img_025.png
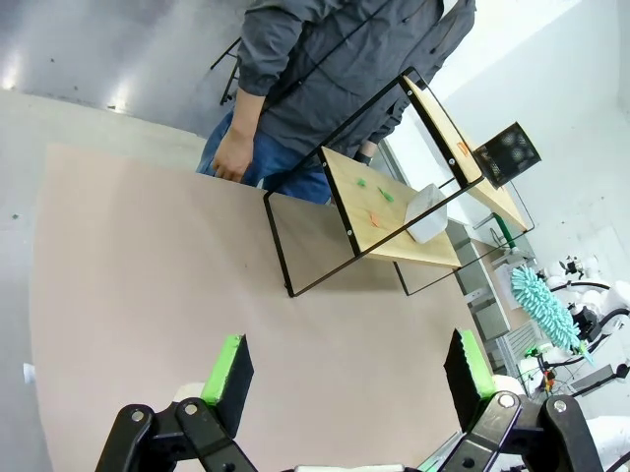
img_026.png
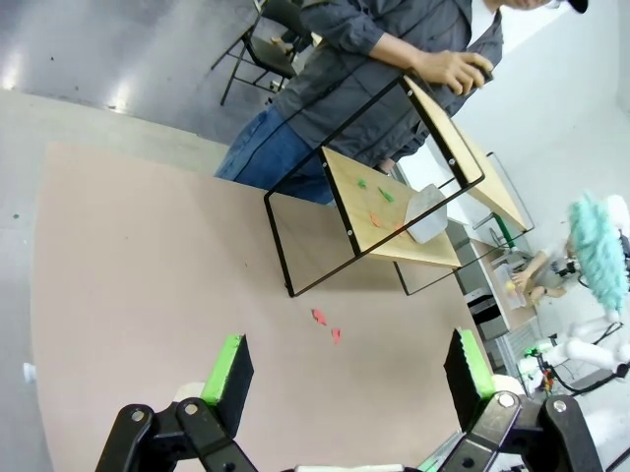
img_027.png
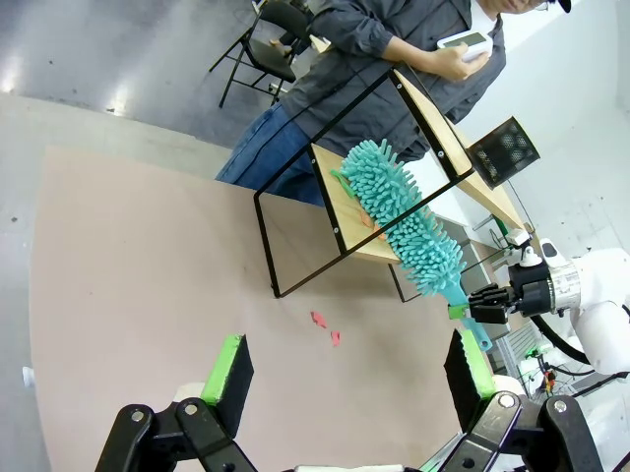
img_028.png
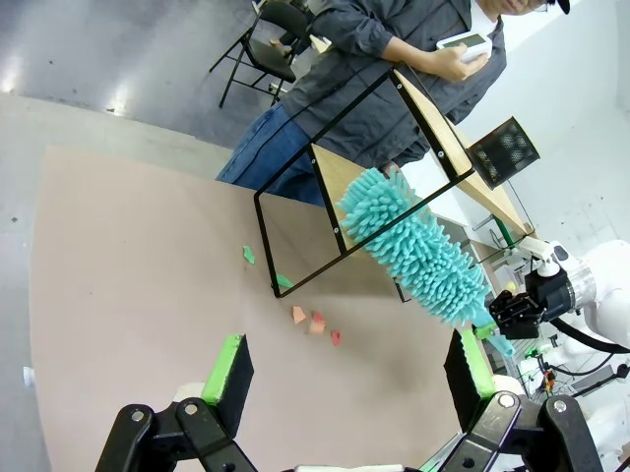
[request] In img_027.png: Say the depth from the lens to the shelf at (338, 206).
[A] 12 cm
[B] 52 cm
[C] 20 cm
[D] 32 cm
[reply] B
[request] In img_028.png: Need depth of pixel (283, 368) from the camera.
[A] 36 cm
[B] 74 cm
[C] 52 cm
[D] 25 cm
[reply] C
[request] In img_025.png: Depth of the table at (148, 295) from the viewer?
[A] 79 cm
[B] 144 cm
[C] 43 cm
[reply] C
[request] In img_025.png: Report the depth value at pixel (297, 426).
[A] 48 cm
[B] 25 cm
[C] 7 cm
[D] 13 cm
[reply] A
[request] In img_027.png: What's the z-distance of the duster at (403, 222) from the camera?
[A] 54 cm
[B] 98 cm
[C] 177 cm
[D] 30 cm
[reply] A
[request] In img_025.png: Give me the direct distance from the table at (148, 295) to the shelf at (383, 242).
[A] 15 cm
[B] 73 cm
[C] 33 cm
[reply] C
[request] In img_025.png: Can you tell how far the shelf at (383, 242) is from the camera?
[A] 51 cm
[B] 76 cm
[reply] A
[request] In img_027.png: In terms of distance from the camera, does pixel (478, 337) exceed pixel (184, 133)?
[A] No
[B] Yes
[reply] A
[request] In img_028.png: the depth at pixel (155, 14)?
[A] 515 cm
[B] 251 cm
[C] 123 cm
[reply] B
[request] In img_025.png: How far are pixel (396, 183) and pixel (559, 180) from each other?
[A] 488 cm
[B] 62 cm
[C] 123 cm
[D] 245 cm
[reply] D
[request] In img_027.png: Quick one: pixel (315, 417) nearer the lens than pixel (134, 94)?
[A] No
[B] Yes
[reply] B
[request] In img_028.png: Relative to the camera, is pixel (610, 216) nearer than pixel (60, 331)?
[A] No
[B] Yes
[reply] A
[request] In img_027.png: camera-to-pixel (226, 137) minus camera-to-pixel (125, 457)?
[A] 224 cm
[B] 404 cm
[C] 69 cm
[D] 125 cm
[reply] A
